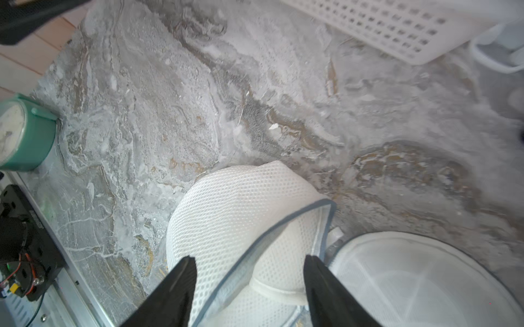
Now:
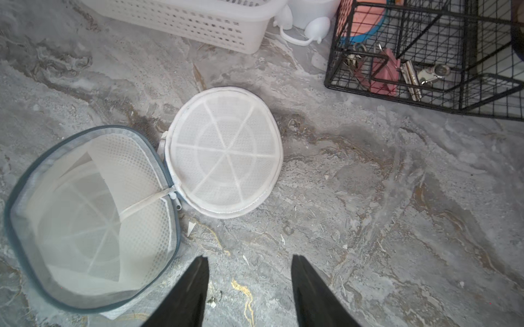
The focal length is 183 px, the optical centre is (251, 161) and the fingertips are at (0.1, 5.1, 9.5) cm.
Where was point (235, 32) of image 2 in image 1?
[424, 33]
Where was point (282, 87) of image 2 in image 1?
[445, 120]
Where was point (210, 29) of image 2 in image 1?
[383, 22]
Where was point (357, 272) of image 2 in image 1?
out of view
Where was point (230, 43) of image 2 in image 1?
[396, 45]
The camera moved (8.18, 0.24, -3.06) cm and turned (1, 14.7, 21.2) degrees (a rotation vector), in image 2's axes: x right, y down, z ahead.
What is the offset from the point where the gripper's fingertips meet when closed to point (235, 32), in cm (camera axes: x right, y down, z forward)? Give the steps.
Same point in image 1: (424, 33)
Lens distortion: small
Without the rotation = (424, 33) rotated by (-1, -14.7, -21.2) degrees = (306, 18)
Shift in x = 306 - 235 = 71 px
Pixels from centre = 306 - 251 = 55 px
Depth = (focal length × move right - pixels from centre × move ahead) / shift = (183 × 8.18 - 55 × (-3.06)) / 71 = (1496.94 - (-168.3)) / 71 = 1665.24 / 71 = 23.5 cm
Right of the camera ≈ -2.0 cm
Down from the camera ≈ -15.4 cm
From the fingertips = (right, down, depth) - fingertips = (-2.0, -15.4, 23.5) - (0.1, 5.1, 9.5) = (-2.1, -20.5, 14.0) cm
Would closing now pinch that exact spot? no
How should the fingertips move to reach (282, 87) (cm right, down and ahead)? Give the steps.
Same point in image 1: (445, 120)
Lens distortion: small
Without the rotation = (445, 120) rotated by (-1, -14.7, -21.2) degrees = (345, 83)
Shift in x = 345 - 282 = 63 px
Pixels from centre = 345 - 251 = 94 px
Depth = (focal length × move right - pixels from centre × move ahead) / shift = (183 × 8.18 - 94 × (-3.06)) / 63 = (1496.94 - (-287.64)) / 63 = 1784.58 / 63 = 28.3 cm
Right of the camera ≈ 4.7 cm
Down from the camera ≈ -10.7 cm
From the fingertips = (right, down, depth) - fingertips = (4.7, -10.7, 28.3) - (0.1, 5.1, 9.5) = (4.6, -15.8, 18.8) cm
Would closing now pinch that exact spot? no
